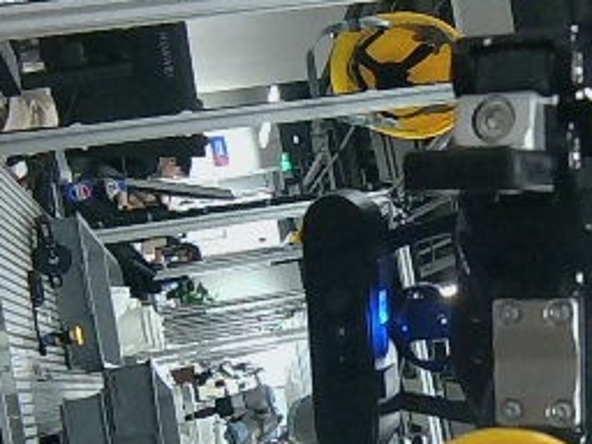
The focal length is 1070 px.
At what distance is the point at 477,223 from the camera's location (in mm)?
239

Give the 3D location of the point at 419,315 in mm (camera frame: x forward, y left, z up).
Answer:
(323, -37, -28)

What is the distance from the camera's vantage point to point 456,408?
0.976ft

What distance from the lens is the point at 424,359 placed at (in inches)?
13.01

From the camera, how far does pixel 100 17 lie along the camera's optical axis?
1298 mm

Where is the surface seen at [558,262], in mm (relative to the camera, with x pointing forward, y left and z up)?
(239, -59, -9)

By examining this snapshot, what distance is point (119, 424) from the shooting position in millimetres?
1973

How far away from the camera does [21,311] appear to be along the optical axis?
2.03 meters

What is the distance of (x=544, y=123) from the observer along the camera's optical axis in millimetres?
213

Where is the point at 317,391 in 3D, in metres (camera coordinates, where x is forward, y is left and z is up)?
(0.333, -0.007, -0.053)

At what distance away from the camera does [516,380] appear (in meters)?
0.24

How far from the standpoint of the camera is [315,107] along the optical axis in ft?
6.29
